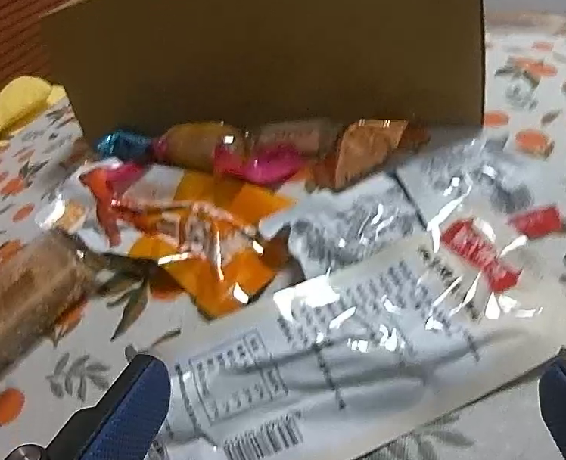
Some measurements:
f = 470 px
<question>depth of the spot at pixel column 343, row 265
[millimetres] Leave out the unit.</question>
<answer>180</answer>
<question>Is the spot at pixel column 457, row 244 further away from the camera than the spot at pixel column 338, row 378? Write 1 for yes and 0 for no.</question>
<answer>1</answer>
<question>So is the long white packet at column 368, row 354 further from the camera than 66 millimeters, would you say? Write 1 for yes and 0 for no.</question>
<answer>1</answer>
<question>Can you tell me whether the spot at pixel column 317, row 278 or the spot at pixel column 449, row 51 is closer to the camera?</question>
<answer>spot at pixel column 317, row 278</answer>
